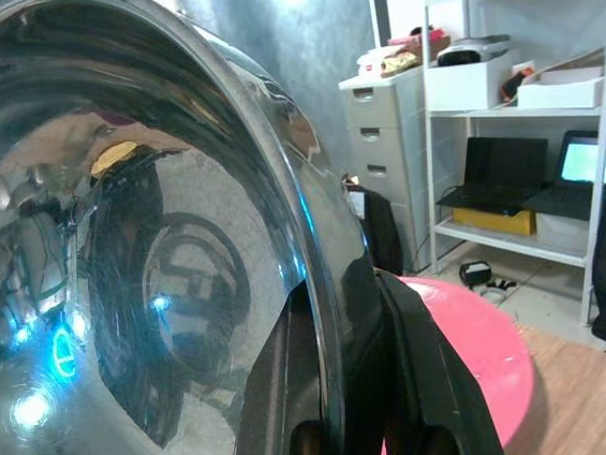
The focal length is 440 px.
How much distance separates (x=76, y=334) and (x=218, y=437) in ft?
0.213

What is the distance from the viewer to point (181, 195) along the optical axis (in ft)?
0.420

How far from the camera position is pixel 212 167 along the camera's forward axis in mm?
118

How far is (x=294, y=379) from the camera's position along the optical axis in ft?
0.213

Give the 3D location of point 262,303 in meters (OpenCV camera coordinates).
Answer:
(-0.011, 0.020, 0.117)

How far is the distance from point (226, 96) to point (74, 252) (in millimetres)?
109

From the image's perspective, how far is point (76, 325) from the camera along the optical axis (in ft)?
0.497

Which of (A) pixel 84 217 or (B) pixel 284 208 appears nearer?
(B) pixel 284 208

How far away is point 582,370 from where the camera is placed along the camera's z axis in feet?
0.973

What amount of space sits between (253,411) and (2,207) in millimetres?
130

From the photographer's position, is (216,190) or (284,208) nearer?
(284,208)

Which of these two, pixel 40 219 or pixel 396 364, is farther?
pixel 40 219

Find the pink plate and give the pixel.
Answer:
[468,349]

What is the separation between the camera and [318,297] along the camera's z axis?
6.7 centimetres

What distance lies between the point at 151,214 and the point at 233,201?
3.5cm

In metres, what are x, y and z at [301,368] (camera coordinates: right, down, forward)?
(0.000, 0.022, 0.067)

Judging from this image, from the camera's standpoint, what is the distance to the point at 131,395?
0.474 feet

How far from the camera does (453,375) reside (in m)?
0.068
